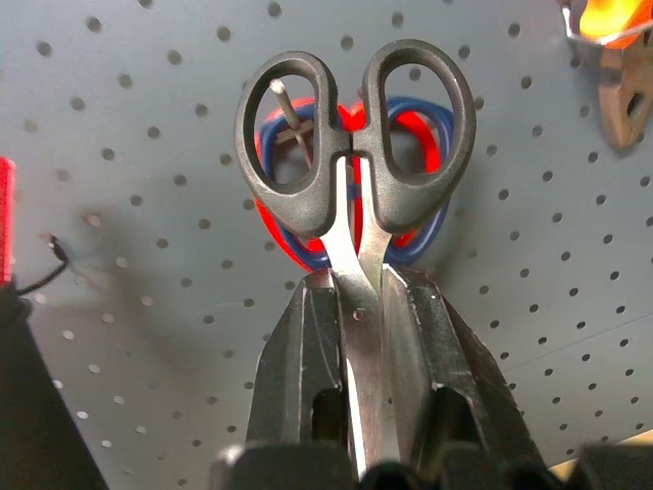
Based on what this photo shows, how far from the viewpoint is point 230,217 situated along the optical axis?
8.13 inches

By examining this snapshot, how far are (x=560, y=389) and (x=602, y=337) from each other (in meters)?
0.044

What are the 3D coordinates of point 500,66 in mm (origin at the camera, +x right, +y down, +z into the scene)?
(84, -87, 191)

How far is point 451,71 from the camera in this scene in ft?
0.326

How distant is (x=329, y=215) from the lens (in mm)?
96

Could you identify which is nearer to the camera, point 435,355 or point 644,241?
point 435,355

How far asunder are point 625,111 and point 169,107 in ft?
0.714

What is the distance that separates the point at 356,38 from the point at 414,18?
0.028 m

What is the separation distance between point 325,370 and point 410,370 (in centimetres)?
1.7

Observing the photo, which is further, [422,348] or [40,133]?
[40,133]

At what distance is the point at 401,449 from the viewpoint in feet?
0.258

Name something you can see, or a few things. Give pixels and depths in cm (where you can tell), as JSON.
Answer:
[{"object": "metal hook", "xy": [288, 105], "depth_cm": 14.8}, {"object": "black-handled scissors", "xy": [353, 132]}]

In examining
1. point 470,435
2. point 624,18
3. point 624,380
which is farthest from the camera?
point 624,380

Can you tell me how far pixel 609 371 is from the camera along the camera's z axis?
26.6cm

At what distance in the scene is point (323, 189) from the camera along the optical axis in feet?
0.317

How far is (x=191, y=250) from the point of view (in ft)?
0.693

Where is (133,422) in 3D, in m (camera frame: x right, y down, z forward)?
(-0.120, 0.109, 0.249)

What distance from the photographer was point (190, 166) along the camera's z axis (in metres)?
0.197
